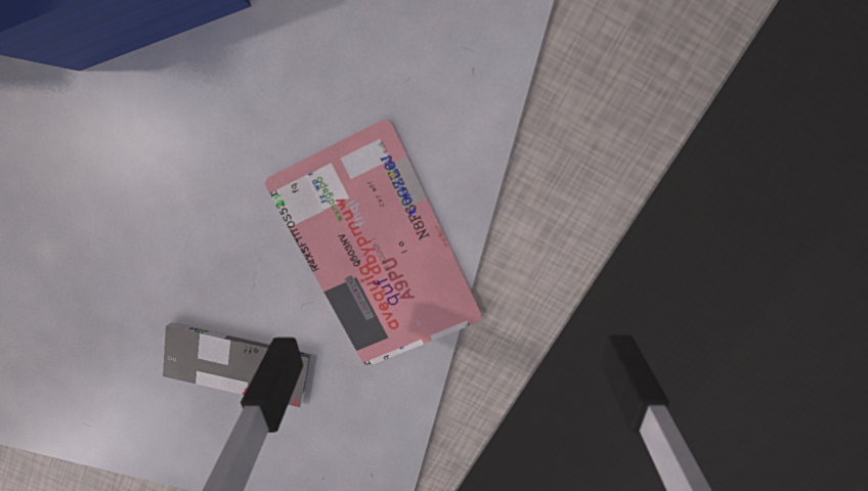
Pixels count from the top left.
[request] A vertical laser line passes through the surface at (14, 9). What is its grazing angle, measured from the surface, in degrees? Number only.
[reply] 90
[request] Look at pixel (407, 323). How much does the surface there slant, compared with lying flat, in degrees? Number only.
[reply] 0
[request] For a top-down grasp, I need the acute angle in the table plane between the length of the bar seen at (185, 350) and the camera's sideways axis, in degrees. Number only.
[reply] 12
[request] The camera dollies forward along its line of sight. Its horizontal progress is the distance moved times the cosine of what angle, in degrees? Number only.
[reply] 76
